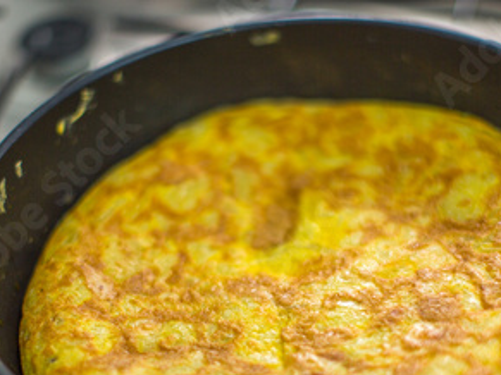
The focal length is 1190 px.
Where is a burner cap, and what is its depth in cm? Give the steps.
Pixel: (57, 38)
Edges: (21, 45), (90, 31)
Size in pixels = sqrt((90 - 21)**2 + (45 - 31)**2) = 70 px
Physical size ~ 4.1 cm
Depth = focal length * physical size / size in pixels = 1190 * 4.1 / 70 = 69.7 cm
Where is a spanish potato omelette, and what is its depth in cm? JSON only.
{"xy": [321, 291], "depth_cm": 53.5}
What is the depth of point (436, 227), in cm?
55.8
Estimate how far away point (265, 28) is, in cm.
59.3
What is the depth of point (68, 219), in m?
0.587
